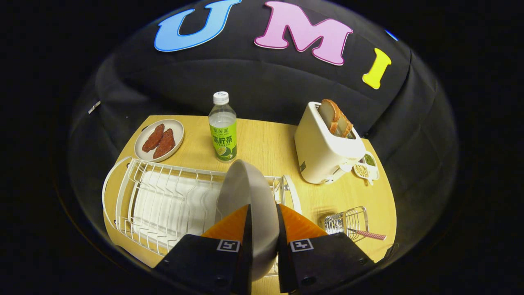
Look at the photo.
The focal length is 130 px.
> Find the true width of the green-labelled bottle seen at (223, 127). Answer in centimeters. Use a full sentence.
The breadth of the green-labelled bottle seen at (223, 127) is about 5.4 cm.
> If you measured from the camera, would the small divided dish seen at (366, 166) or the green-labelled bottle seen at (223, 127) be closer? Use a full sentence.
Out of the small divided dish seen at (366, 166) and the green-labelled bottle seen at (223, 127), closest to the camera is the green-labelled bottle.
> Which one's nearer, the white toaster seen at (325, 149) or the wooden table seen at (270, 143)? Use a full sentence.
From the camera's viewpoint, the closer of the white toaster seen at (325, 149) and the wooden table seen at (270, 143) is the white toaster.
